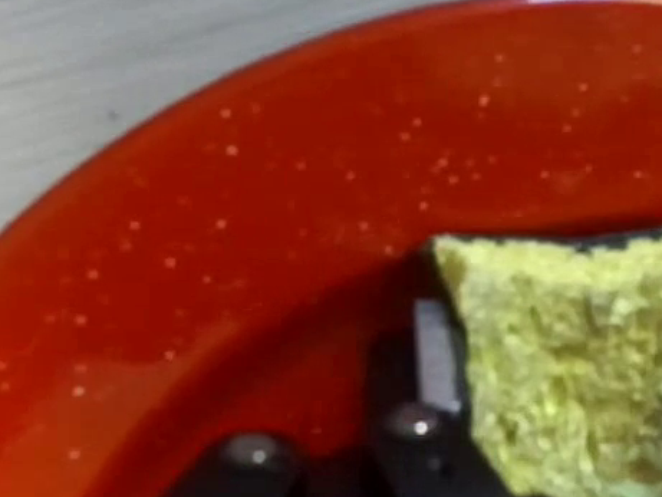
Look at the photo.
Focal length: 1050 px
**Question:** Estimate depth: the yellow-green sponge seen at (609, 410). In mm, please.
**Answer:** 151 mm

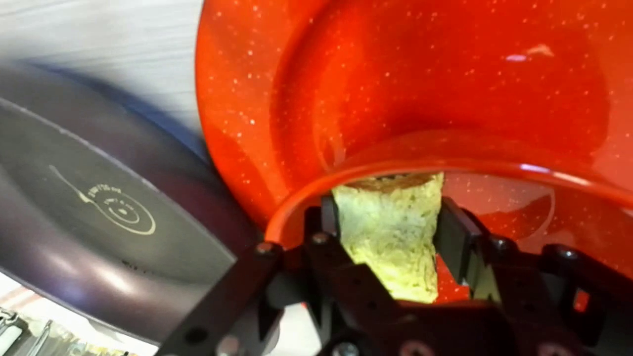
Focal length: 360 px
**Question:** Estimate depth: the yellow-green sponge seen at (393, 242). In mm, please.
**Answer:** 155 mm

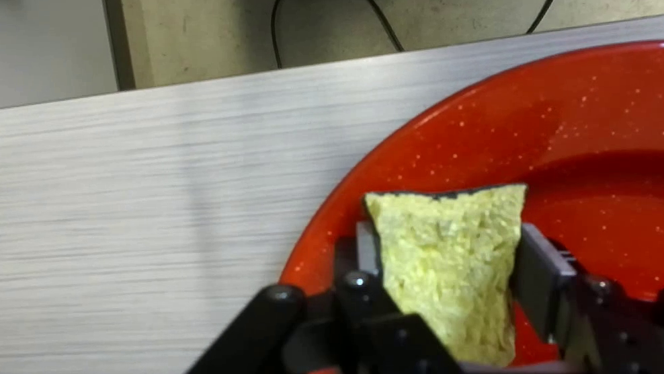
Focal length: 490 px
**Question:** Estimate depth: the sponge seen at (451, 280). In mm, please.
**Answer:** 151 mm

